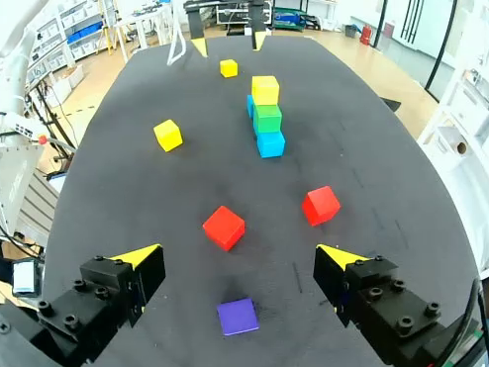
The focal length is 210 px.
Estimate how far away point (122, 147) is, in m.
0.302
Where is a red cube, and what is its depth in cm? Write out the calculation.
Location: (224, 227)
Edge pixels: (213, 241), (235, 214)
Size in pixels = √((235 − 213)² + (241 − 214)²) = 35 px
Physical size ≈ 3.4 cm
Depth = focal length × physical size ÷ size in pixels = 210 × 3.4 ÷ 35 = 20.4 cm
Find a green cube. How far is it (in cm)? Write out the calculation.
Location: (267, 115)
Edge pixels: (267, 105), (267, 132)
Size in pixels = 132 − 105 = 27 px
Physical size ≈ 3.6 cm
Depth = focal length × physical size ÷ size in pixels = 210 × 3.6 ÷ 27 = 28.0 cm
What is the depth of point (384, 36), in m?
3.344
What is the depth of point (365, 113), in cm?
37.2
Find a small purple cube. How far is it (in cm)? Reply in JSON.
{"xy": [237, 315], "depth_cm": 14.7}
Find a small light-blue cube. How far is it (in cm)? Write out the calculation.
Location: (270, 142)
Edge pixels: (257, 145), (284, 144)
Size in pixels = √((284 − 257)² + (145 − 144)²) = 27 px
Physical size ≈ 3.6 cm
Depth = focal length × physical size ÷ size in pixels = 210 × 3.6 ÷ 27 = 28.0 cm
